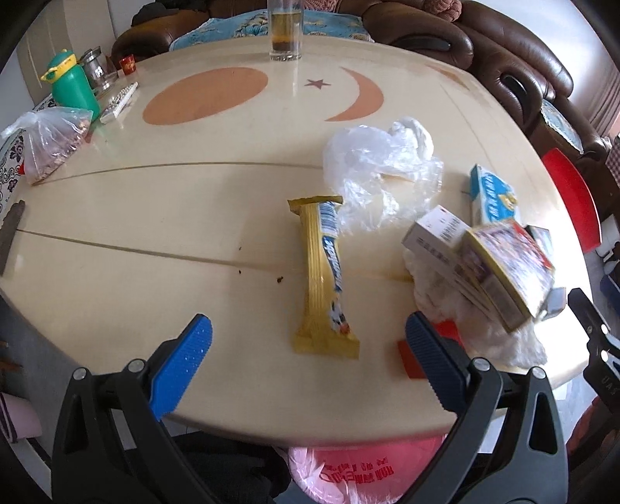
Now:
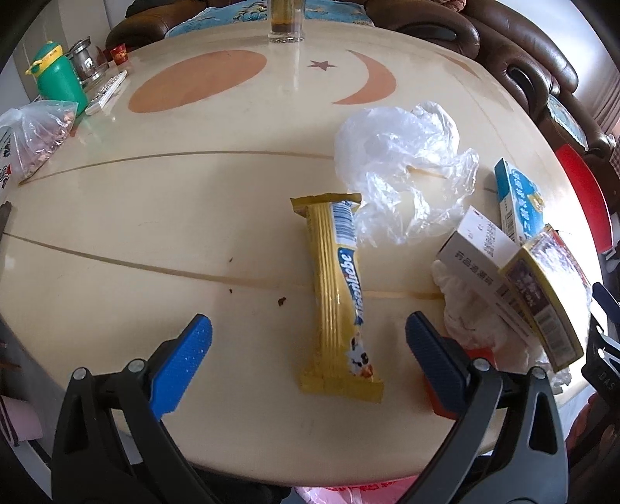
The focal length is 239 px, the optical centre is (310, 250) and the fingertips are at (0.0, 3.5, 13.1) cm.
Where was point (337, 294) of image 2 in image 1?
[321, 271]
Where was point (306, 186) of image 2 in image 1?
[300, 190]
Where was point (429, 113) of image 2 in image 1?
[405, 128]
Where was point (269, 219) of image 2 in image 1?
[270, 216]
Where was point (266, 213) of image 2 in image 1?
[268, 212]
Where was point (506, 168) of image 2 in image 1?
[479, 172]
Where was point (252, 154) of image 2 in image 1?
[254, 164]
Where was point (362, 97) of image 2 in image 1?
[351, 113]
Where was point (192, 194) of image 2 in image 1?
[204, 196]
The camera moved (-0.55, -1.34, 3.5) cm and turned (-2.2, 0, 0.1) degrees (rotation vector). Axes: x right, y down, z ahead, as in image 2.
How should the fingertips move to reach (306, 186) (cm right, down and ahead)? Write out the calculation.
In image 1: (300, 190)
Lens distortion: small
With the camera's turn undone = (300, 190) rotated by (2.2, 0, -0.1) degrees = (300, 180)
Parallax in x = 300 - 306 = -6 px, too small to triangulate
Depth by eye ≈ 15.7 cm
Right of the camera = (x - centre x) * depth / focal length = (306 - 310) * 15.7 / 239 = -0.3 cm
Down from the camera = (y - centre y) * depth / focal length = (186 - 250) * 15.7 / 239 = -4.2 cm
From the fingertips = (right, down, depth) - fingertips = (-0.3, -4.2, 15.7) - (0.0, 3.5, 13.1) = (-0.3, -7.7, 2.6) cm
Between the fingers? no
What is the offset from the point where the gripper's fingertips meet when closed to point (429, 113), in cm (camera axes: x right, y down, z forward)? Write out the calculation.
In image 1: (405, 128)
Lens distortion: too large to triangulate
Depth by eye ≈ 14.3 cm
Right of the camera ≈ 9.0 cm
Down from the camera ≈ -10.4 cm
From the fingertips = (right, down, depth) - fingertips = (9.0, -10.4, 14.3) - (0.0, 3.5, 13.1) = (9.0, -13.9, 1.2) cm
Between the fingers? no
